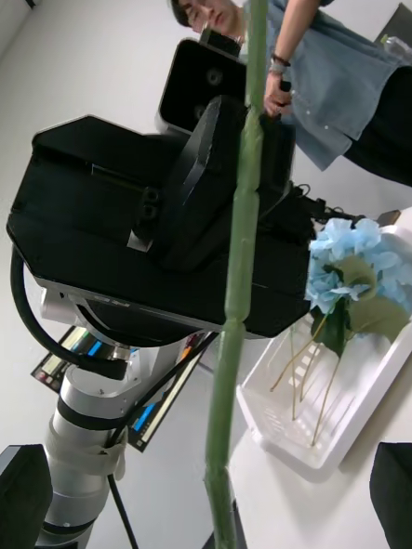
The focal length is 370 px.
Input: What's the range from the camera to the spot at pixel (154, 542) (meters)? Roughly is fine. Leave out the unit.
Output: 2.3
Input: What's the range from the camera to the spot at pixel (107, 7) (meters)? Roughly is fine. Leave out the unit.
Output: 2.2
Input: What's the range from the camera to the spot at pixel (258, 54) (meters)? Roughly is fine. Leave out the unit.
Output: 0.1
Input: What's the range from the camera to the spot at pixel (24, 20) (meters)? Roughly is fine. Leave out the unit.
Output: 2.2
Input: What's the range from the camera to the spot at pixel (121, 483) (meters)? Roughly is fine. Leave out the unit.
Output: 2.3
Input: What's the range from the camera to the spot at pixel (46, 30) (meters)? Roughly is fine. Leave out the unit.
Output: 2.2
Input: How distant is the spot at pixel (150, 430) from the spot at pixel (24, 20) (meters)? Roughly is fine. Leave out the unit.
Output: 2.5
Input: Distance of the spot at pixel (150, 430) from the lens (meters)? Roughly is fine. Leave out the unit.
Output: 1.7
